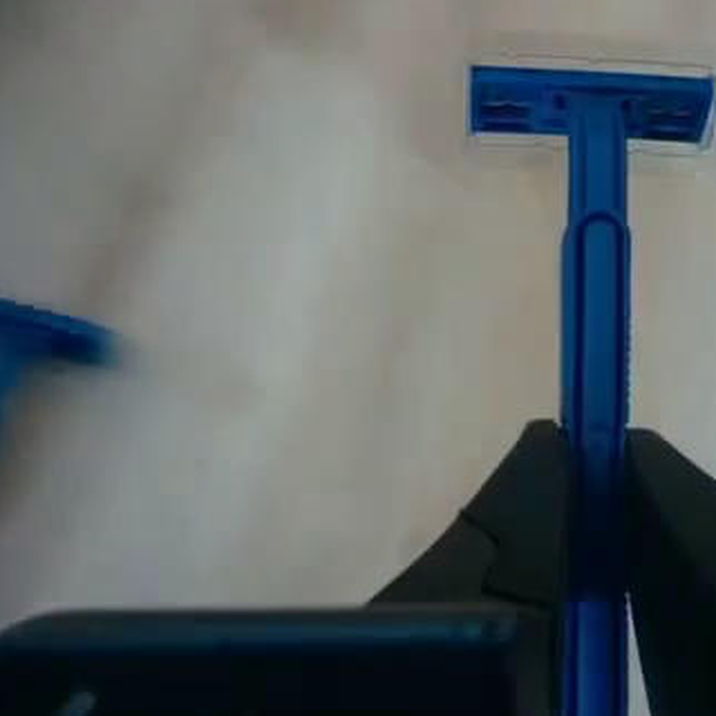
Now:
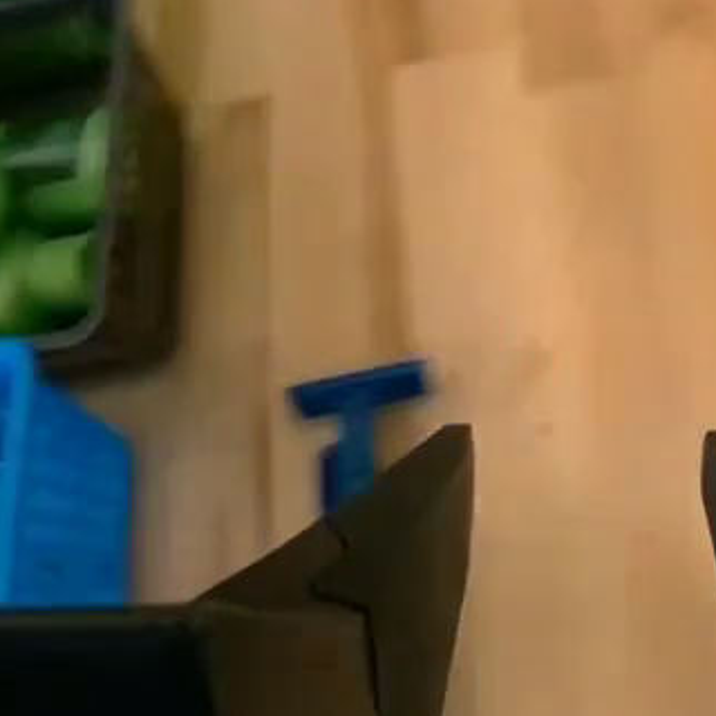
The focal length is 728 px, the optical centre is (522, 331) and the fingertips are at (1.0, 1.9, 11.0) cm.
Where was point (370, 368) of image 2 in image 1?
[49, 311]
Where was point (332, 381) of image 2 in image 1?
out of view
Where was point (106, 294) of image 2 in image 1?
out of view
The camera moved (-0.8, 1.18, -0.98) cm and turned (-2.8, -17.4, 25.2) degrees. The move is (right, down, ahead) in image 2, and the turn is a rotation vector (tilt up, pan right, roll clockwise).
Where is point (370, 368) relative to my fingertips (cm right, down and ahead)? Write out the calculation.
Same point in image 1: (49, 311)
Lens distortion: small
With the camera's turn undone = (49, 311) rotated by (2.8, 17.4, -25.2) degrees = (337, 414)
Parallax in y = 414 - 368 = 46 px
Pixels from centre = 414 - 331 = 83 px
Depth = (focal length * move down - pixels from centre * move ahead) / parallax = (728 * 1.18 - 83 * (-0.98)) / 46 = (859.04 - (-81.34)) / 46 = 940.38 / 46 = 20.4 cm
Right of the camera = (x - centre x) * depth / focal length = (370 - 522) * 20.4 / 728 = -4.3 cm
Down from the camera = (y - centre y) * depth / focal length = (368 - 331) * 20.4 / 728 = 1.0 cm
From the fingertips = (right, down, depth) - fingertips = (-4.3, 1.0, 20.4) - (1.0, 1.9, 11.0) = (-5.3, -0.9, 9.4) cm
Between the fingers? no
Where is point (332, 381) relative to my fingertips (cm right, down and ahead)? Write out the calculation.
Same point in image 1: out of view, so can't triangulate
Depth ≈ 20.0 cm
Right of the camera = (x - centre x) * depth / focal length = (332 - 522) * 20.0 / 728 = -5.2 cm
Down from the camera = (y - centre y) * depth / focal length = (381 - 331) * 20.0 / 728 = 1.4 cm
From the fingertips = (right, down, depth) - fingertips = (-5.2, 1.4, 20.0) - (1.0, 1.9, 11.0) = (-6.2, -0.5, 9.0) cm
Between the fingers? no
